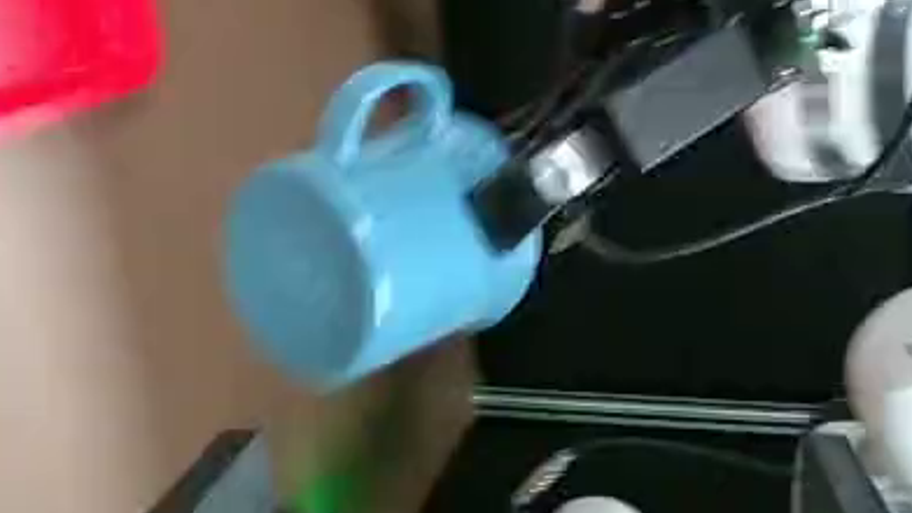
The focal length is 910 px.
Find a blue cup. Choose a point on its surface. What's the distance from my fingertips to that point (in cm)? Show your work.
Where the fingertips would meet: at (541, 446), depth ≈ 15.6 cm
Blue cup: at (360, 255), depth ≈ 31.1 cm
Ahead = object depth − fingertip depth = 31.1 − 15.6 = 15.5 cm
Right of the fingertips ≈ -7.0 cm
Down from the fingertips ≈ -1.5 cm
Straight-line distance = √(ahead² + right² + down²) = √(15.5² + (-7.0)² + (-1.5)²) = 17.1 cm
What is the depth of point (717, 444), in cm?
135.3
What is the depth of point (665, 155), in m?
0.35
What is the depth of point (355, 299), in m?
0.32
